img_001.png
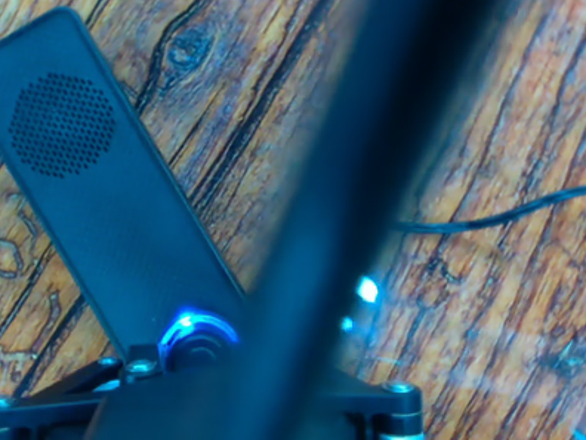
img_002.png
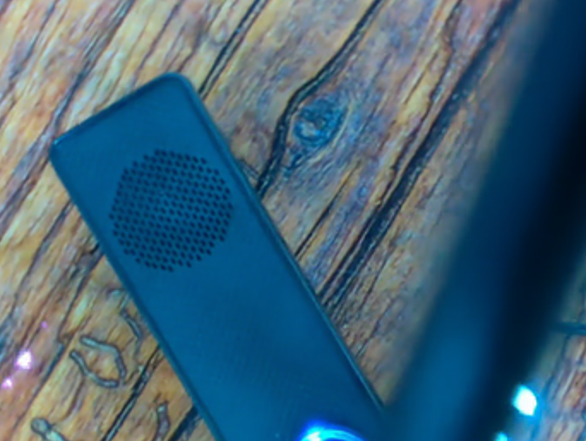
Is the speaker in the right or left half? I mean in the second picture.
Left.

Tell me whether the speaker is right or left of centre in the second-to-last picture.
Left.

